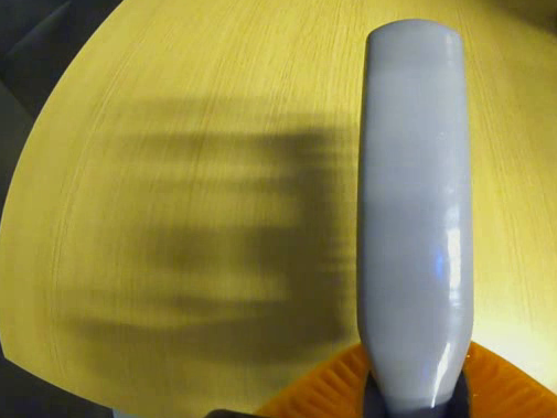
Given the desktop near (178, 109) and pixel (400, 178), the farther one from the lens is the desktop near (178, 109).
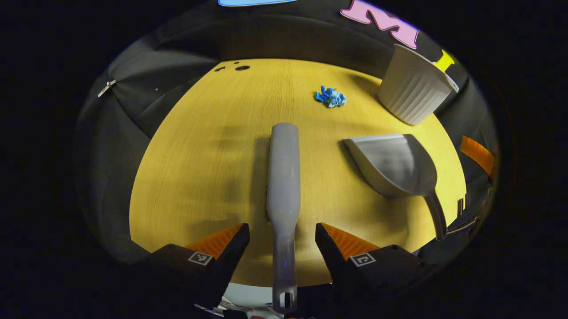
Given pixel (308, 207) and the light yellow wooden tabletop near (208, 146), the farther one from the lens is the light yellow wooden tabletop near (208, 146).
